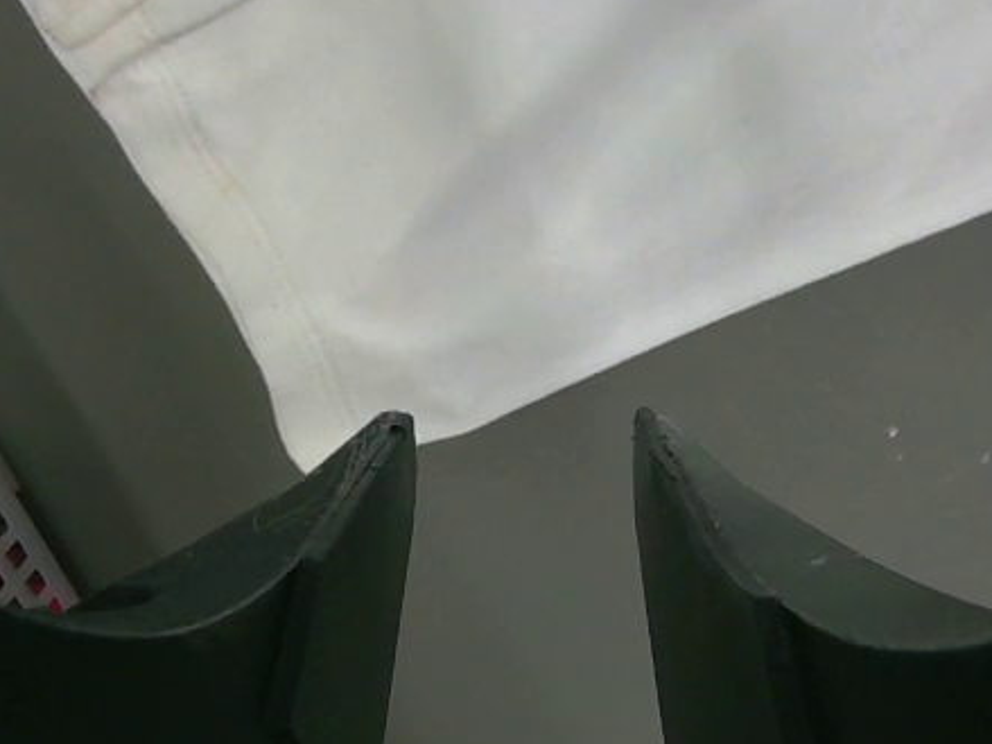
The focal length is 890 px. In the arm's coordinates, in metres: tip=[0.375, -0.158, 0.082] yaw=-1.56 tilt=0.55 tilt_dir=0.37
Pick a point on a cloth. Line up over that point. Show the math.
Cloth: pixel (500, 80)
Where the gripper would land: (582, 309)
Offset right in the picture ~ -0.018 m
Offset up in the picture ~ 0.052 m
Picture right, in the arm's axes = (cos(yaw), sin(yaw)) = (cos(-1.56), sin(-1.56)) = (0.011, -1.000)
Picture up, in the arm's axes = (-sin(yaw), cos(yaw)) = (1.000, 0.011)
Move = offset right * picture right + offset up * picture up = -0.018 * (0.011, -1.000) + 0.052 * (1.000, 0.011) = (0.052, 0.019) m
New position = tip + move = (0.375, -0.158) + (0.052, 0.019) = (0.427, -0.139) m
Distance to move = sqrt(0.052**2 + 0.019**2) = 0.055 m
Lined up before the move (within 0.02 m)? 0.055 >= 0.02, so no
